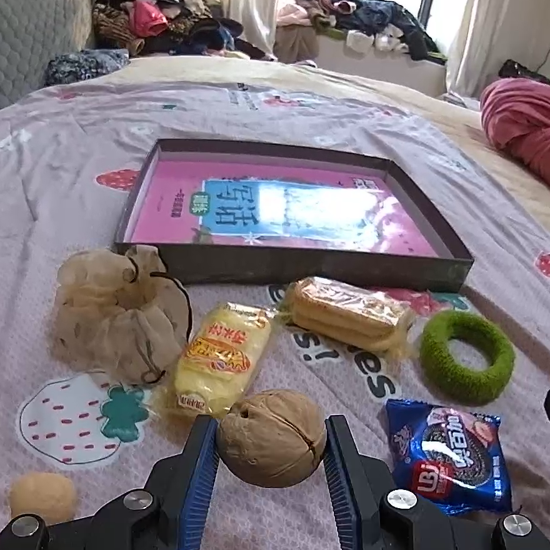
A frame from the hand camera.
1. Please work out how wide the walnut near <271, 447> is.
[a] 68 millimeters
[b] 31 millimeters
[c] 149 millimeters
[b]
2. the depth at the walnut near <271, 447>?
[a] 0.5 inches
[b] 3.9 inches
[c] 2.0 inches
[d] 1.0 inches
[b]
